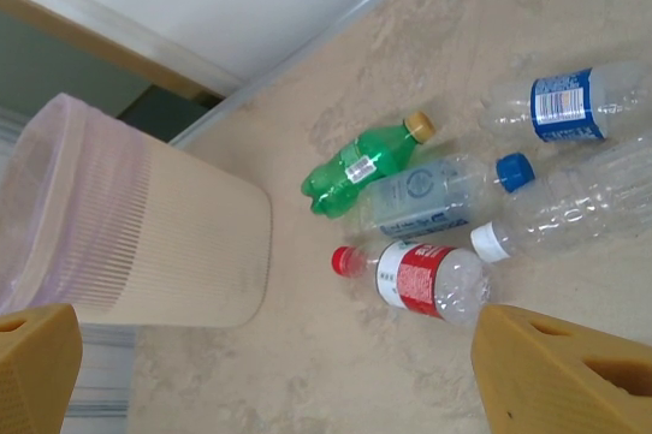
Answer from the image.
Operator: If a perception system reported the green bottle at pixel (380, 153)'s side relative to the gripper in the camera view with left and right swapped by a bug, which side would it report, left or right?
Robot: left
Operator: From the camera's view, which side of the gripper is the green bottle at pixel (380, 153) on, right or left?
Robot: right
